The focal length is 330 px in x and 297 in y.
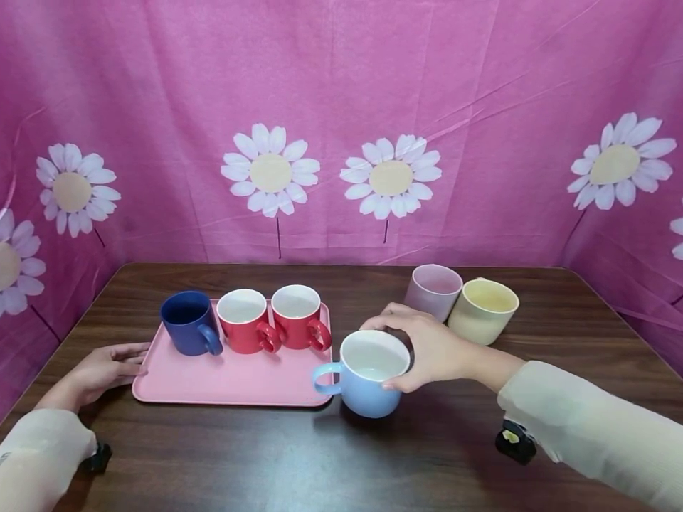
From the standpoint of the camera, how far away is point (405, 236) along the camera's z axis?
2.394 ft

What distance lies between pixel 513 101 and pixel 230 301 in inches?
22.86

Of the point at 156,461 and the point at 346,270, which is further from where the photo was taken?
the point at 346,270

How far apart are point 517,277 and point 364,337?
1.421 ft

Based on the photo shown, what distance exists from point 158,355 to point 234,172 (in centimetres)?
37.7

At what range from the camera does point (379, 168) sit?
0.635 meters

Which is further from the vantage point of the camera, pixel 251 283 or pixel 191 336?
pixel 251 283

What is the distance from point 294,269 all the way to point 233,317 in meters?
0.260

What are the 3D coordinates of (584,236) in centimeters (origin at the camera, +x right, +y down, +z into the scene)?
(49.0, -4.3, 75.8)

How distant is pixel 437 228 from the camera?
719 millimetres

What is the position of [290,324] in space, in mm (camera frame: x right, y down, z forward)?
(-83, 122, 518)

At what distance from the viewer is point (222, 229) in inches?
26.15

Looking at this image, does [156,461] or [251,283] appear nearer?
[156,461]

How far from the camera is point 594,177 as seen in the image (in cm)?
68.4

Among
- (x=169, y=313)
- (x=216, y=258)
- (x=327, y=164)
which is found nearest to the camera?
(x=169, y=313)

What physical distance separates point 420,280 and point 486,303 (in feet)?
0.343

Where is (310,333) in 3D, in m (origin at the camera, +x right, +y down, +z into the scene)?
(-0.050, 0.139, 0.530)

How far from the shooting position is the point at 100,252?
62.7 centimetres

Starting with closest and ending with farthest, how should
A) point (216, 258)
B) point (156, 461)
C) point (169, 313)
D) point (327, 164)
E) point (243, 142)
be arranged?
point (156, 461), point (169, 313), point (243, 142), point (327, 164), point (216, 258)

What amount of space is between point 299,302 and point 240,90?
0.391 m

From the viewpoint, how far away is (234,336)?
503 mm

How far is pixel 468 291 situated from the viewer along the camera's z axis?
22.38 inches

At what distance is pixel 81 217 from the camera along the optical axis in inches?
22.05
